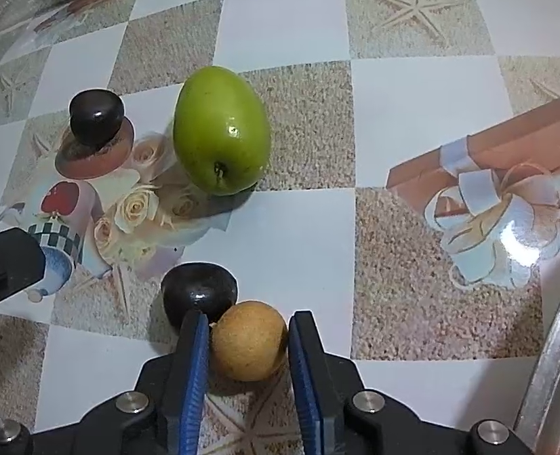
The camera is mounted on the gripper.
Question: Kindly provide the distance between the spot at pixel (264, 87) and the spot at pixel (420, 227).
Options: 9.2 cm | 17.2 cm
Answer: 9.2 cm

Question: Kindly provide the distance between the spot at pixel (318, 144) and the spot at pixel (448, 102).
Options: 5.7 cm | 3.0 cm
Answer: 5.7 cm

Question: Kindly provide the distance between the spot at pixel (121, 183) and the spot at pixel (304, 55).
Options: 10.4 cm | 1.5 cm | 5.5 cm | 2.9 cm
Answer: 10.4 cm

